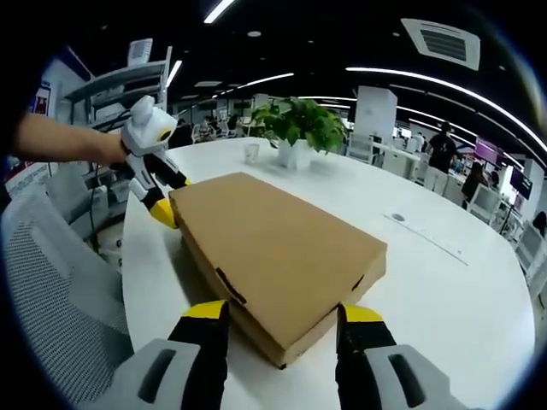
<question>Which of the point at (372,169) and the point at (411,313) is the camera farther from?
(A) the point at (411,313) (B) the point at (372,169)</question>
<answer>B</answer>
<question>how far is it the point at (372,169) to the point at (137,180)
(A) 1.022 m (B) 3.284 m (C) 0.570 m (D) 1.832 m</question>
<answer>A</answer>
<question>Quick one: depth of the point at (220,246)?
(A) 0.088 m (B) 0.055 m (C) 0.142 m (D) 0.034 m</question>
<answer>C</answer>
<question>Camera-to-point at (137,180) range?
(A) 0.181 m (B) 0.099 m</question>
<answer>A</answer>
